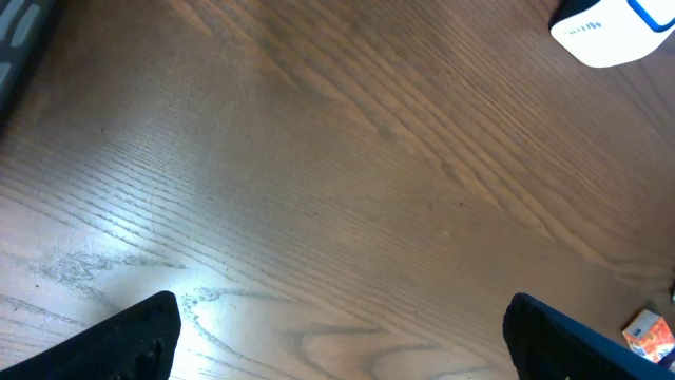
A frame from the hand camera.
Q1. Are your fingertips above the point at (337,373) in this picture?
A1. yes

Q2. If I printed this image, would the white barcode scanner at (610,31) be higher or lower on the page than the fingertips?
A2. higher

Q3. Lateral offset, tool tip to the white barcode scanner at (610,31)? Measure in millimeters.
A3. 254 millimeters to the right

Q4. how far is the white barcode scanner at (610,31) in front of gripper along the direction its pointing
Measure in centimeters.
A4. 28.3 centimeters

